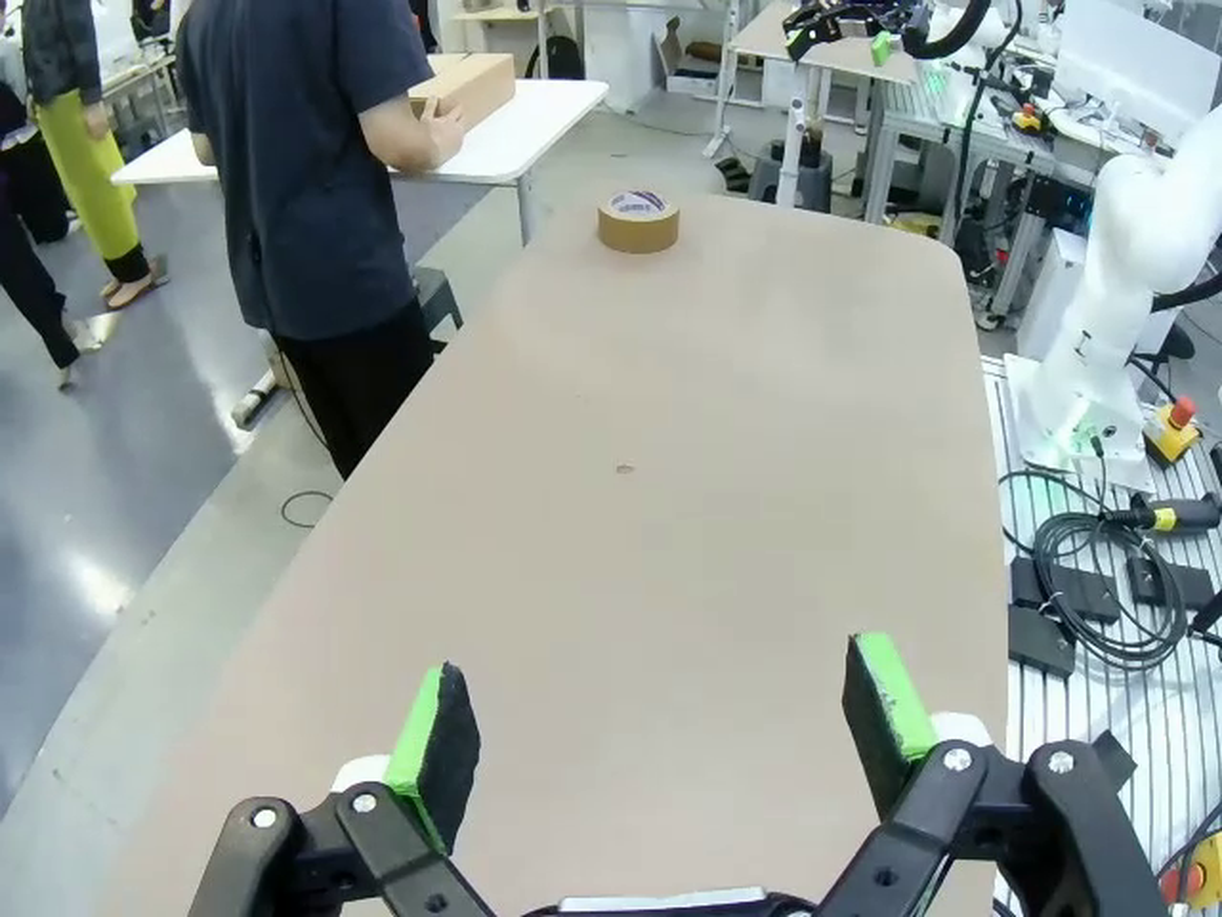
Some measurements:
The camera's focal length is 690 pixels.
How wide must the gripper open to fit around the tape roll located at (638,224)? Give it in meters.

It's about 0.106 meters across.

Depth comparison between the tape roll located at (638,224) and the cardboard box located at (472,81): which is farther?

The cardboard box is further.

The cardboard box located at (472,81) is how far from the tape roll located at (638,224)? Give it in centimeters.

Looks like 65.5 centimeters.

